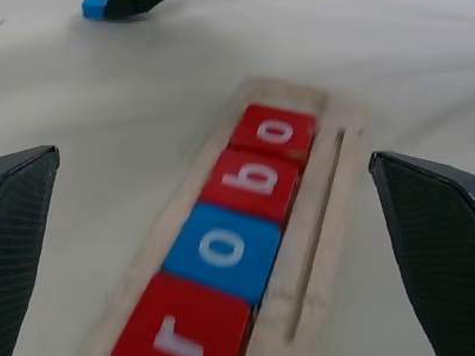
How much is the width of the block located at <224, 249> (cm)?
The true width of the block located at <224, 249> is 3.0 cm.

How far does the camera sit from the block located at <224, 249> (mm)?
The block located at <224, 249> has a depth from the camera of 142 mm.

